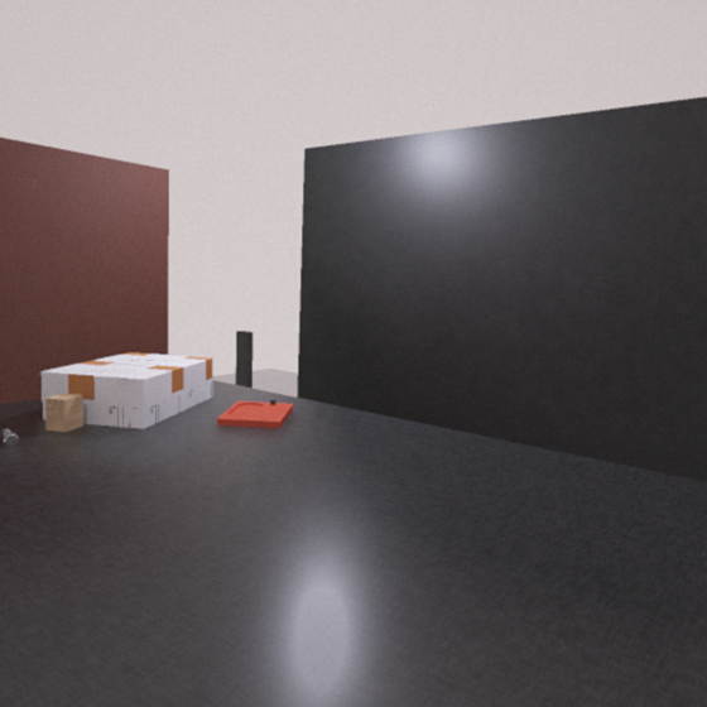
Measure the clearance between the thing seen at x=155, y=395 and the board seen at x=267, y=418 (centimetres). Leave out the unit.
7.6

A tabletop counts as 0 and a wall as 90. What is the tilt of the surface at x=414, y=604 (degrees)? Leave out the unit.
0

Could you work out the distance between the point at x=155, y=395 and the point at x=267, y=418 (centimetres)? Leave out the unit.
17.7

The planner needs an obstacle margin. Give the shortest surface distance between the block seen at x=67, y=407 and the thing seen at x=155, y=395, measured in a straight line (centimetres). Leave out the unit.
0.8

